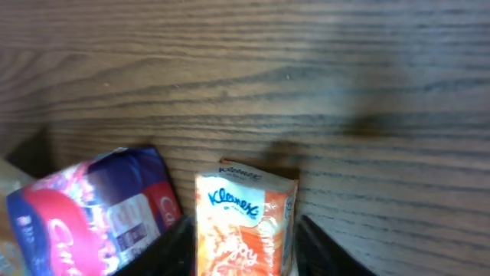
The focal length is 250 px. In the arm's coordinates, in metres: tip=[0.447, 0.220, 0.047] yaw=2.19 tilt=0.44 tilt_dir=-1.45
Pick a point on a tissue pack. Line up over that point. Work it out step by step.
Tissue pack: at (244, 225)
Spot straight below the gripper: (263, 199)
Offset right in the image ≈ -0.009 m
Offset up in the image ≈ -0.017 m
Image right, in the arm's axes = (cos(yaw), sin(yaw)) = (cos(2.19), sin(2.19)) = (-0.580, 0.814)
Image up, in the arm's axes = (-sin(yaw), cos(yaw)) = (-0.814, -0.580)
Move = offset right * image right + offset up * image up = -0.009 * (-0.580, 0.814) + (-0.017) * (-0.814, -0.580) = (0.019, 0.003) m
Target = tip + move = (0.447, 0.220) + (0.019, 0.003) = (0.466, 0.223) m
Length of the move = sqrt(0.019^2 + 0.003^2) = 0.019 m
Lined up to begin with (within 0.02 m)? 0.019 < 0.02, so yes
